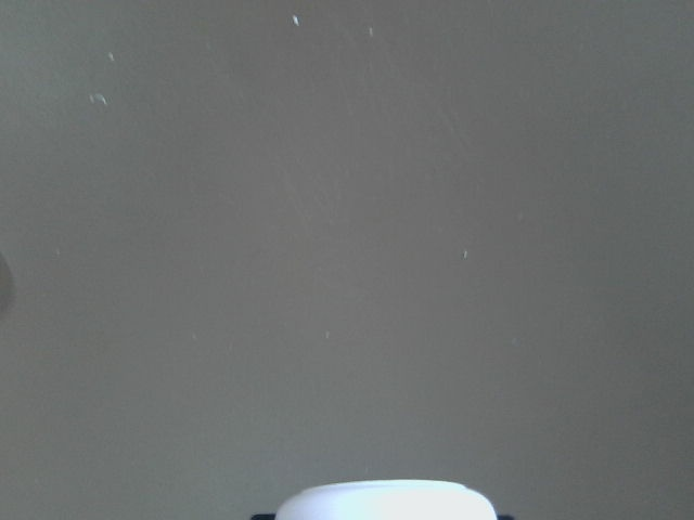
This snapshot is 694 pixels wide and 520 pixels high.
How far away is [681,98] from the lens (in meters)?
0.253

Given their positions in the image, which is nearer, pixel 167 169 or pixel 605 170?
pixel 605 170

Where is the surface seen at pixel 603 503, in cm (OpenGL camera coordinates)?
(15.9, -14.9, -31.1)

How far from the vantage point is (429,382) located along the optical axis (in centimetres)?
31.7

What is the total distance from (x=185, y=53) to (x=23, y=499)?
1.257 ft

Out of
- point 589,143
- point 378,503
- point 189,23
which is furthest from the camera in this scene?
point 189,23

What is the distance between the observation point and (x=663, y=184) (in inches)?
10.39

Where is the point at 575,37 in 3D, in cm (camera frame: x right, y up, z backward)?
(11.6, 11.5, -25.6)

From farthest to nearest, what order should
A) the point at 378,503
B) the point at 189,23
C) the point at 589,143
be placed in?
the point at 189,23
the point at 589,143
the point at 378,503

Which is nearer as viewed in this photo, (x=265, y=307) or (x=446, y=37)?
(x=446, y=37)

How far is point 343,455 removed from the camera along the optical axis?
0.342 meters

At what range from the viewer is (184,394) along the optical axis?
1.174 ft

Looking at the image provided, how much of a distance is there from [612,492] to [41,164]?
1.390ft

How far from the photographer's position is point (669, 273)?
27.3 centimetres

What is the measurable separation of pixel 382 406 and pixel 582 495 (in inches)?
5.31

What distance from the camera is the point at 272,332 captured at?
0.332 m

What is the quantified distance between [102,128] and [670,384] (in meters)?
0.377

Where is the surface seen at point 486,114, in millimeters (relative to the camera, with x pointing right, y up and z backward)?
(75, 81, -274)

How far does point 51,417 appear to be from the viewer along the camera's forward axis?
1.275ft

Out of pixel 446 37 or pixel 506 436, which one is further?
pixel 506 436

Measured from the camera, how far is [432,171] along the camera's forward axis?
287 mm

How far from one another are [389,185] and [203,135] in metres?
0.119

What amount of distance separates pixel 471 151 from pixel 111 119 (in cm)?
22.4
